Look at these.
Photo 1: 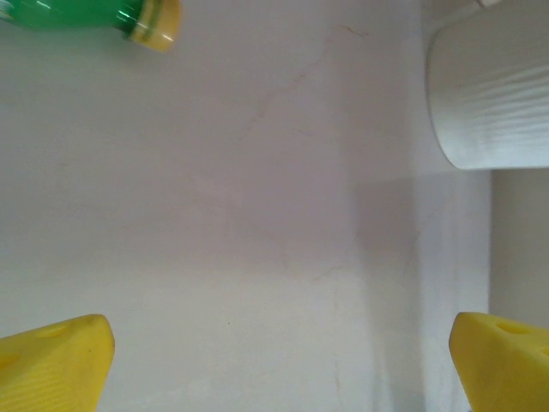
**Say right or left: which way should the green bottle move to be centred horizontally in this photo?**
Right.

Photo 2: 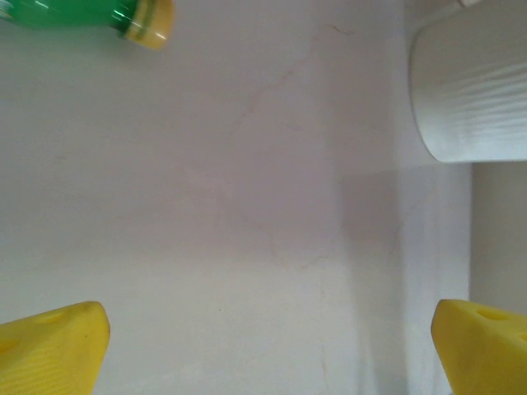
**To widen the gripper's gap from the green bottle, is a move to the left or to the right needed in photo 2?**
Right.

